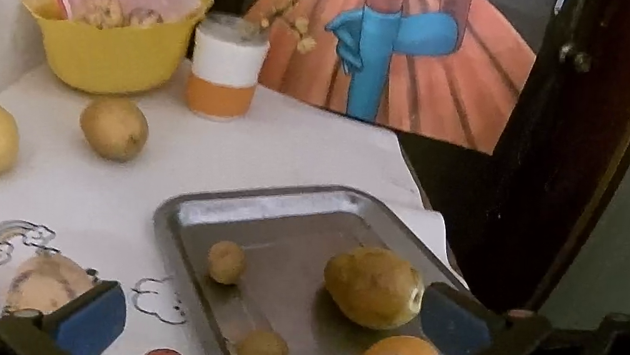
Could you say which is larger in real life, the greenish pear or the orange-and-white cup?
The orange-and-white cup.
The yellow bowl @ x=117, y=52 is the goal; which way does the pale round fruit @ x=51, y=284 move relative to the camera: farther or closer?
Farther.
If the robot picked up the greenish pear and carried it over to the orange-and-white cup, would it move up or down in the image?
Up.
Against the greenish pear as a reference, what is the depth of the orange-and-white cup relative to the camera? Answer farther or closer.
Farther.
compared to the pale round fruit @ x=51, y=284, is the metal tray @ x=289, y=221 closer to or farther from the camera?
Farther.
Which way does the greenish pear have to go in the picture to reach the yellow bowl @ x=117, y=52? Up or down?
Up.
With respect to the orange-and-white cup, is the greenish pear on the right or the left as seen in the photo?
Right.
